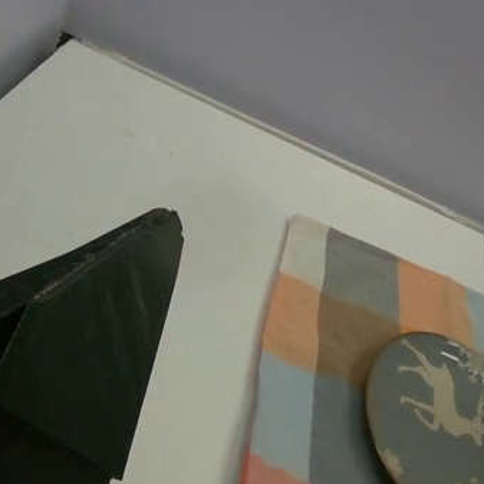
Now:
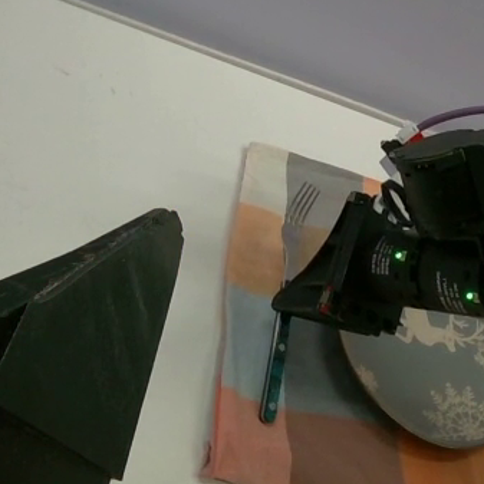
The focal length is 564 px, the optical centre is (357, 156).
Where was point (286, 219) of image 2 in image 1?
[323, 292]
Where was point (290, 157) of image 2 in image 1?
[330, 232]
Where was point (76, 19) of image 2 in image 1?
[146, 87]
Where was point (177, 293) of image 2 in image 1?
[214, 355]
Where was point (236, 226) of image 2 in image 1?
[274, 294]
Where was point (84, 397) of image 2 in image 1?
on the gripper
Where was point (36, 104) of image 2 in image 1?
[103, 161]
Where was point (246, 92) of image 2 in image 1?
[293, 167]
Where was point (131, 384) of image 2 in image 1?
on the gripper
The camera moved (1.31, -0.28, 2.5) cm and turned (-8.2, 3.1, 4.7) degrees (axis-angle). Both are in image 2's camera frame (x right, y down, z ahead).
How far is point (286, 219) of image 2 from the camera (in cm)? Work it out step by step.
Same point in image 1: (323, 292)
Lens distortion: small
Without the rotation = (323, 292) rotated by (8.2, -3.1, -4.7) degrees = (301, 213)
Disparity in x = 301 - 286 = 15 px
Pixels from centre = 301 - 357 = -56 px
Depth = (focal length * move right - pixels from centre * move ahead) / disparity = (564 * 1.31 - (-56) * 2.5) / 15 = (738.84 - (-140)) / 15 = 878.84 / 15 = 58.6 cm
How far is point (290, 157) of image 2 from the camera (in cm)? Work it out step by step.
Same point in image 1: (330, 232)
Lens distortion: small
Without the rotation = (330, 232) rotated by (8.2, -3.1, -4.7) degrees = (303, 154)
Disparity in x = 303 - 290 = 13 px
Pixels from centre = 303 - 357 = -54 px
Depth = (focal length * move right - pixels from centre * move ahead) / disparity = (564 * 1.31 - (-54) * 2.5) / 13 = (738.84 - (-135)) / 13 = 873.84 / 13 = 67.2 cm
